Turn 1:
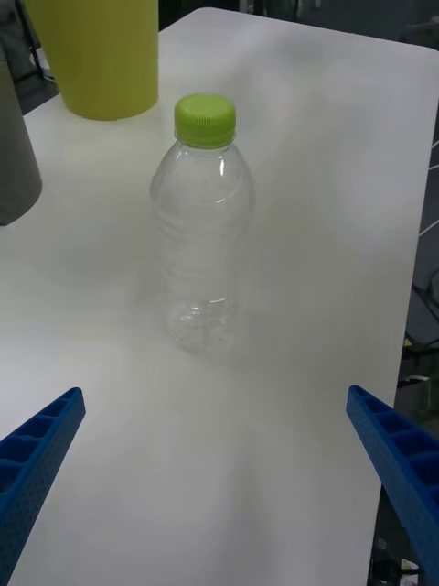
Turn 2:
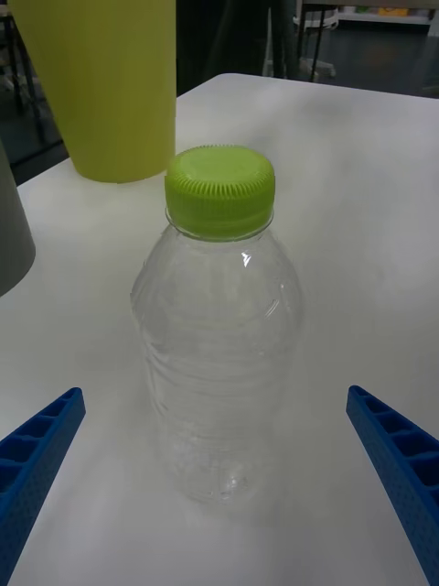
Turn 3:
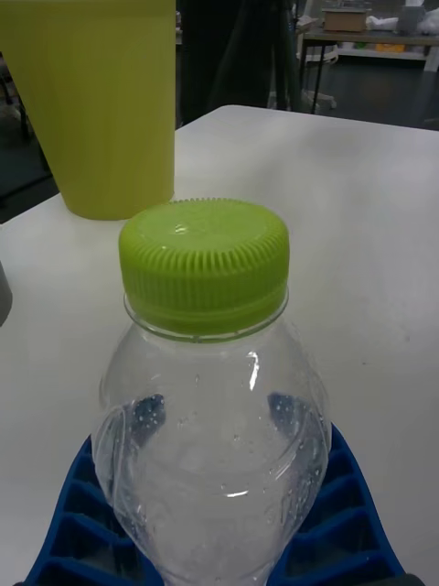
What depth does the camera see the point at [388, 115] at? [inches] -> I'd say 135.8 inches.
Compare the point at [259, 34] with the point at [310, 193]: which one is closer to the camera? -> The point at [310, 193] sits closer.
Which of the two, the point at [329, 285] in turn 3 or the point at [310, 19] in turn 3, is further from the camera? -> The point at [310, 19] in turn 3 is farther.
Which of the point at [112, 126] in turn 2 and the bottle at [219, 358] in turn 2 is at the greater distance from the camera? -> The point at [112, 126] in turn 2 is the more distant one.
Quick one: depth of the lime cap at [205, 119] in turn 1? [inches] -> It's roughly 6.7 inches from the lens.
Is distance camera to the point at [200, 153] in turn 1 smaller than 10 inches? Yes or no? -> Yes.
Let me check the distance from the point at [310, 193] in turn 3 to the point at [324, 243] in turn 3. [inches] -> That's roughly 5.2 inches.
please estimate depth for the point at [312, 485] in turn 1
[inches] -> It's about 10.6 inches away.
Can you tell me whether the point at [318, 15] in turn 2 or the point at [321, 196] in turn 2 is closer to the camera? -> Closer: the point at [321, 196] in turn 2
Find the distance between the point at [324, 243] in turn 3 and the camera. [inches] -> Estimated at 17.1 inches.
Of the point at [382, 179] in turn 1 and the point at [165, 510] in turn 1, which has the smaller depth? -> The point at [165, 510] in turn 1.
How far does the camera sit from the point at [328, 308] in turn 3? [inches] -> Maybe 13.8 inches.
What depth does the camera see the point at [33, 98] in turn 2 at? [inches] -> The camera is 107.4 inches from the point at [33, 98] in turn 2.
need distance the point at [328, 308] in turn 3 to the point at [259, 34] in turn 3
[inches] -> Roughly 51.4 inches in a straight line.
